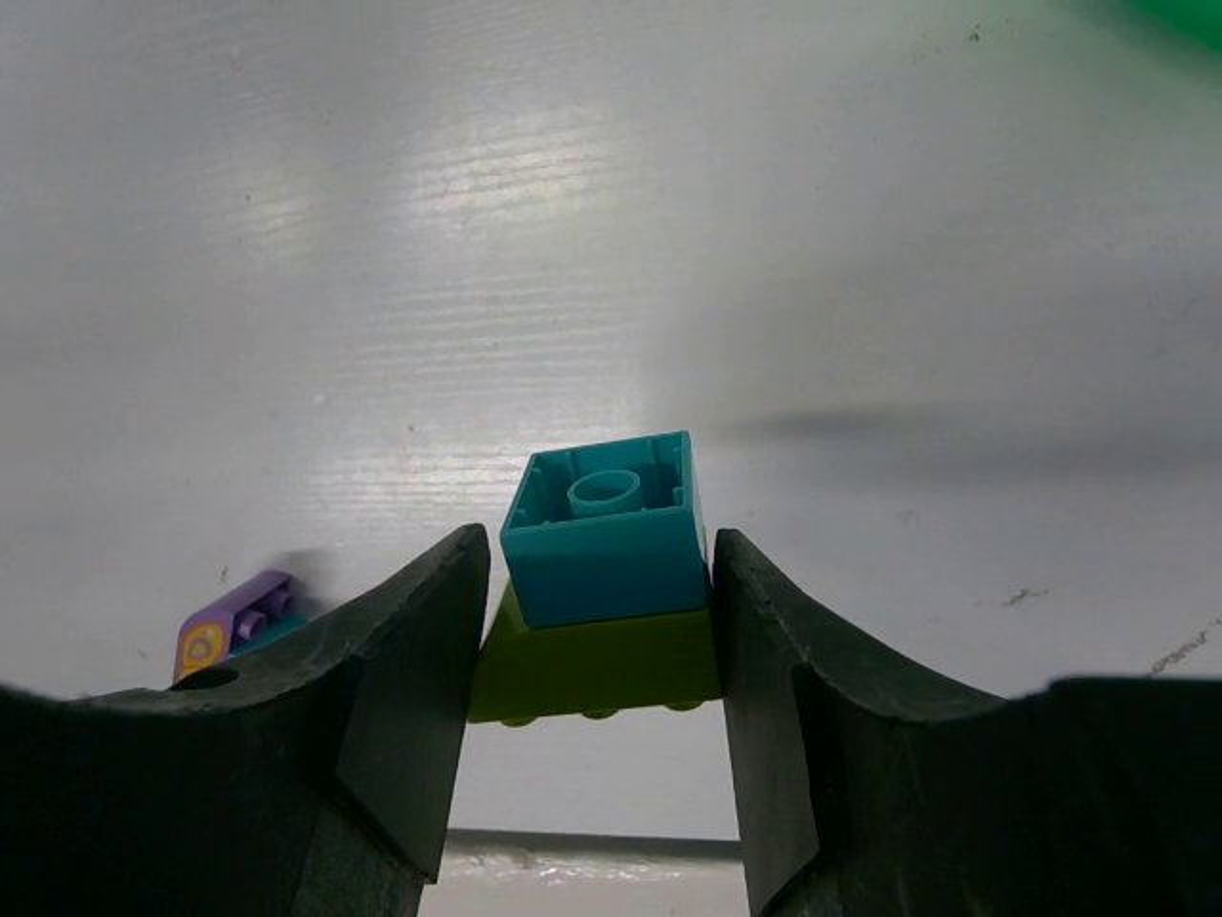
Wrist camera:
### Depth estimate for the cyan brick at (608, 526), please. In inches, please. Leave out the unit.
5.0

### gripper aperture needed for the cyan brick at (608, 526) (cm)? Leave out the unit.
3.4

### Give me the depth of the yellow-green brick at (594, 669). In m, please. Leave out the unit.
0.134

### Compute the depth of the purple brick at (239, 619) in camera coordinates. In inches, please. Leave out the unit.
9.8

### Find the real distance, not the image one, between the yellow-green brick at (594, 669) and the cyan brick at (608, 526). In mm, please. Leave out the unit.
27

